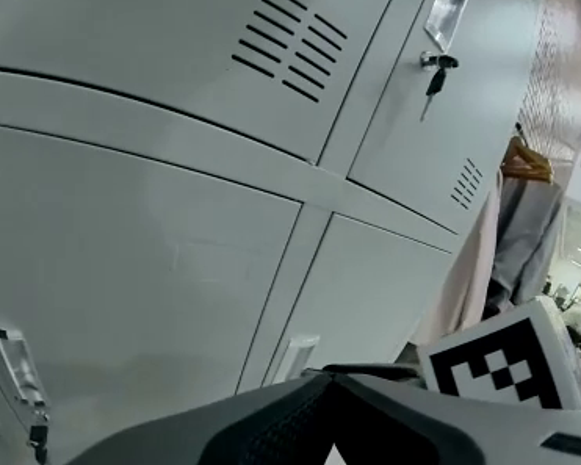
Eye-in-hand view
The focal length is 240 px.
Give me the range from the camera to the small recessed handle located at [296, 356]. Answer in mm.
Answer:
About 258mm from the camera.
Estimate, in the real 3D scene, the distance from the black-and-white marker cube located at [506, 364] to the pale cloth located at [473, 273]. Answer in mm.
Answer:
Around 674mm.
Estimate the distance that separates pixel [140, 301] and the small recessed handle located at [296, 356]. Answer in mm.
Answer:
Estimated: 180mm.
